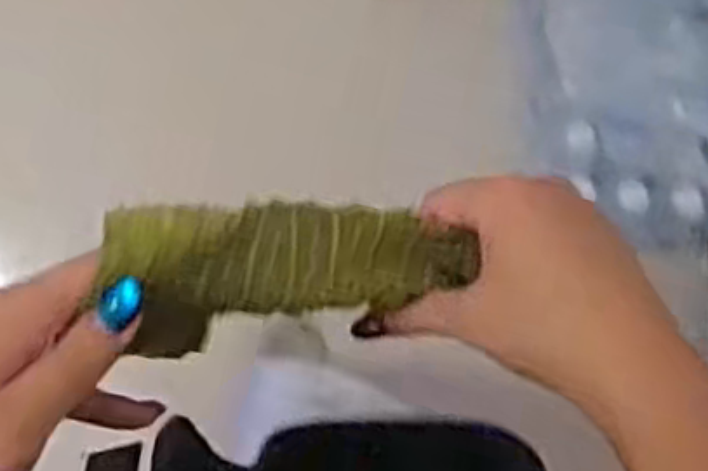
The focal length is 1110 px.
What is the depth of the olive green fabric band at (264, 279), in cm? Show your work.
Endpoints: (94, 285), (480, 269)
Actual size: about 13.8 cm
Size in pixels = sqrt((480 - 94)^2 + (285 - 269)^2) = 386 px
Depth = focal length * actual size / size in pixels = 1110 * 13.8 / 386 = 39.7 cm
